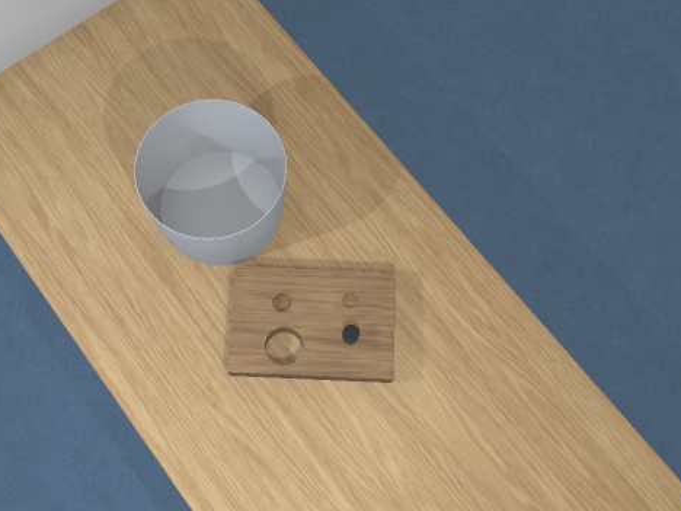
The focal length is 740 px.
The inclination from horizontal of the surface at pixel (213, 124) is 87 degrees.
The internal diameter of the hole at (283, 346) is 1.9in.
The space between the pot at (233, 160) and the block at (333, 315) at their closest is 0.4in.
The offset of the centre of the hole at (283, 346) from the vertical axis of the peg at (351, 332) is 3.3in.
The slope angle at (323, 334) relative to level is 0 degrees.
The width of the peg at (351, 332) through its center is 0.8in.
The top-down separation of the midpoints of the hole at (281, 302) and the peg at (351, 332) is 3.9in.
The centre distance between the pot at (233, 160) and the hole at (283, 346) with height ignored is 8.6in.
